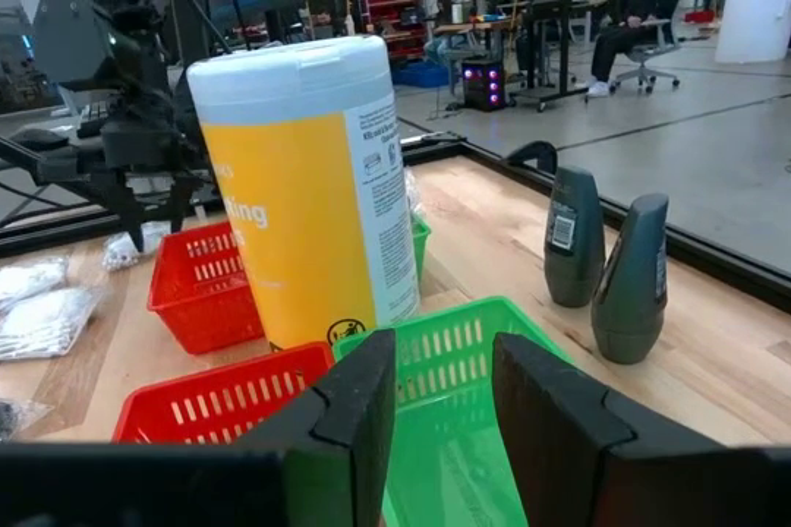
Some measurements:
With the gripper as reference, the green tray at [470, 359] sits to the right.
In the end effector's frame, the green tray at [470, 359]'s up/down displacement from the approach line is 0.108 m down.
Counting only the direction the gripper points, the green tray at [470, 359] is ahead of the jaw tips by 0.169 m.
